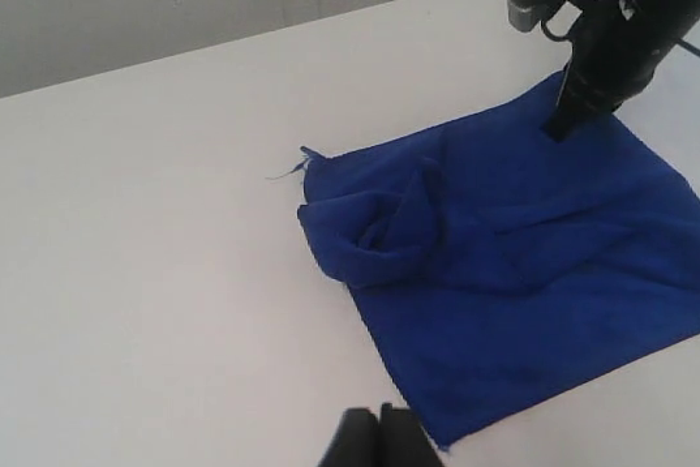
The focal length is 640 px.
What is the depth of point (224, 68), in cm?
69.9
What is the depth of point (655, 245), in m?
0.50
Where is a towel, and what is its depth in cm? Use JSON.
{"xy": [541, 274], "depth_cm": 49.0}
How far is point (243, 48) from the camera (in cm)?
72.1
